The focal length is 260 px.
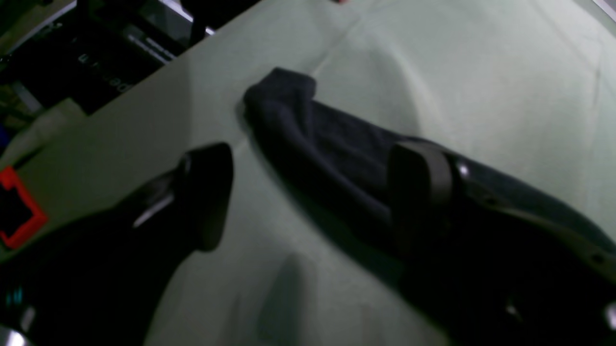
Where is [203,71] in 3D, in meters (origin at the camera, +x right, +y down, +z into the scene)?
(-0.094, -0.090, 0.224)

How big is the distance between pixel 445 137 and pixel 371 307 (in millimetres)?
147

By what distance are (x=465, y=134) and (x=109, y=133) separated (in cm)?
28.0

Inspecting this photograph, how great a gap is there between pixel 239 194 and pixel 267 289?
0.212 feet

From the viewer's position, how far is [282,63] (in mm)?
236

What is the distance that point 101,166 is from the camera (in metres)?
0.180

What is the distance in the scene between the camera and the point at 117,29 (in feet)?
2.534

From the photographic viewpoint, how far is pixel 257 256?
16.5 centimetres

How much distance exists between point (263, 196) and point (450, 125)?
0.168m

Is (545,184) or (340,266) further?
(545,184)

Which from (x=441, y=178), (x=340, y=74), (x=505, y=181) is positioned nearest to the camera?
(x=441, y=178)

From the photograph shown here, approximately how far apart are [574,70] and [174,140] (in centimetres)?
39.5

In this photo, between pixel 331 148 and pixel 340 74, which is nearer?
pixel 331 148

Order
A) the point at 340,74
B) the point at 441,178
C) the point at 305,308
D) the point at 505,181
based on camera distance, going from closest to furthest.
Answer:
the point at 441,178, the point at 305,308, the point at 505,181, the point at 340,74

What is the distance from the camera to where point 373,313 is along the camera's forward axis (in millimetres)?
158

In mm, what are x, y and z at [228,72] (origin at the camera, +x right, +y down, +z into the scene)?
(-73, -90, 226)

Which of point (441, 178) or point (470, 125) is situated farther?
point (470, 125)

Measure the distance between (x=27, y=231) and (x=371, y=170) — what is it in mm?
223

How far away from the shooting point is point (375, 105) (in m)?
0.225

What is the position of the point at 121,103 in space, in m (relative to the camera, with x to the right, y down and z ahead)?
(-0.149, -0.056, 0.202)

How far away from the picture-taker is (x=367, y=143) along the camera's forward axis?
20.4cm

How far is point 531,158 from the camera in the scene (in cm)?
21.6

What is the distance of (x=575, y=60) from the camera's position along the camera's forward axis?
277 millimetres
